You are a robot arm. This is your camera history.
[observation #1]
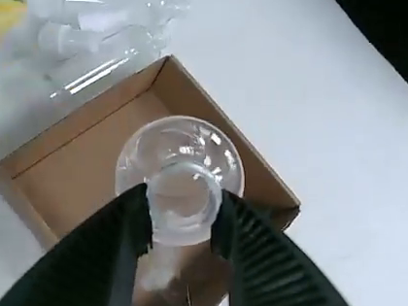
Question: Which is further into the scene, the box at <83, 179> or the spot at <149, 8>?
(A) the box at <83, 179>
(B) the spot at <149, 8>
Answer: (B) the spot at <149, 8>

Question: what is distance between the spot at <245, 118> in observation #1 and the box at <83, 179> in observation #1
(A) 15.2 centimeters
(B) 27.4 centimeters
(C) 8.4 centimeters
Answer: (A) 15.2 centimeters

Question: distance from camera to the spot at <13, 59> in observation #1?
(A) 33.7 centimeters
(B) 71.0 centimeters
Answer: (A) 33.7 centimeters

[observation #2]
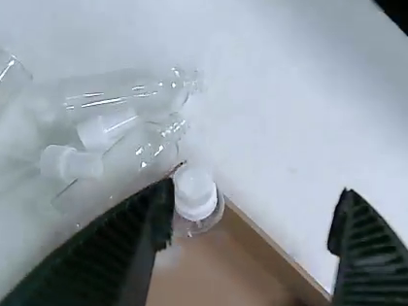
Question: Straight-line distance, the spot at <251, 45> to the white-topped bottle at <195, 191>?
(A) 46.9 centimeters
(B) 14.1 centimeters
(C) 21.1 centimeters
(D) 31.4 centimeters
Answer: (C) 21.1 centimeters

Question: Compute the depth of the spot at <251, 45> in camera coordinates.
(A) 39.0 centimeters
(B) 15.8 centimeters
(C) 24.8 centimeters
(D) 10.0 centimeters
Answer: (A) 39.0 centimeters

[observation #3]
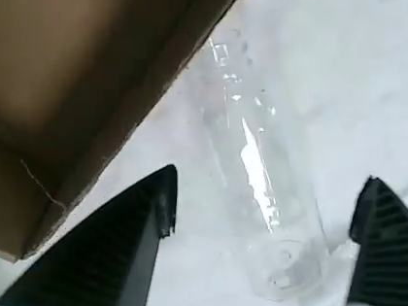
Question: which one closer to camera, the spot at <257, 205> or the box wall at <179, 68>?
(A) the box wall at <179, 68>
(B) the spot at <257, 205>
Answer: (A) the box wall at <179, 68>

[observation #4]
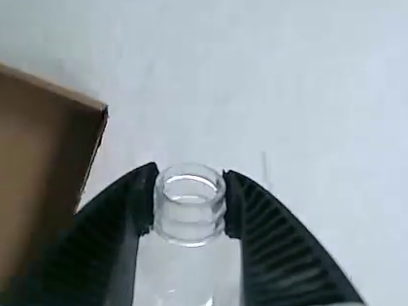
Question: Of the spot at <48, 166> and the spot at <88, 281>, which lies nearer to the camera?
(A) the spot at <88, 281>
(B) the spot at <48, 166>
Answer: (A) the spot at <88, 281>

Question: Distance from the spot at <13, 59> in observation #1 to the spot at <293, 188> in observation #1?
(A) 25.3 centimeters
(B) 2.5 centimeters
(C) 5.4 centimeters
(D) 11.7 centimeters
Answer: (A) 25.3 centimeters

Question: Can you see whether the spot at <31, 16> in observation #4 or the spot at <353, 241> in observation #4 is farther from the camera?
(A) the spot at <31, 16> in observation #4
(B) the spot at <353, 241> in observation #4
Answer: (B) the spot at <353, 241> in observation #4

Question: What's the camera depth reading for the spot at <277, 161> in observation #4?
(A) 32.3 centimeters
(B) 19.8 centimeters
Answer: (A) 32.3 centimeters

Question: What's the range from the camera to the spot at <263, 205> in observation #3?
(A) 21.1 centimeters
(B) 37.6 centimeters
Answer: (A) 21.1 centimeters

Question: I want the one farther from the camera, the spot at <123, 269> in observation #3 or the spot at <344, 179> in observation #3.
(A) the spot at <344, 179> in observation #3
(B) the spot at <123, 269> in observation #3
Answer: (A) the spot at <344, 179> in observation #3

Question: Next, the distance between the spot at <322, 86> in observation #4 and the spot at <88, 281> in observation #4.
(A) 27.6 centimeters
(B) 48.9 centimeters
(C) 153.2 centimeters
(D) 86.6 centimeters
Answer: (A) 27.6 centimeters

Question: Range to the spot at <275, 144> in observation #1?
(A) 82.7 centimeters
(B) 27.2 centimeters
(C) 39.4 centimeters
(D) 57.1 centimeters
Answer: (C) 39.4 centimeters

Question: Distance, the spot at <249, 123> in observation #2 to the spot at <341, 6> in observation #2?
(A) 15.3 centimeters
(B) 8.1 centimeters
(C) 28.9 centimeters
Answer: (A) 15.3 centimeters

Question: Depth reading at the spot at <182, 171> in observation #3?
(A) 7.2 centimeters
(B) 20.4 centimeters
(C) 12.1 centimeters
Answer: (B) 20.4 centimeters

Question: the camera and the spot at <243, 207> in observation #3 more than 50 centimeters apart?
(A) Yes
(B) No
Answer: (B) No

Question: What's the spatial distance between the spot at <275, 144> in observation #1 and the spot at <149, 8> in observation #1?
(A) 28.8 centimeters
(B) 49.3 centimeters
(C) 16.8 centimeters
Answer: (C) 16.8 centimeters

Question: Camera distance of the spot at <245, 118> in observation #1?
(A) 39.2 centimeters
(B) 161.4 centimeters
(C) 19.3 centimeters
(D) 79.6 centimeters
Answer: (A) 39.2 centimeters

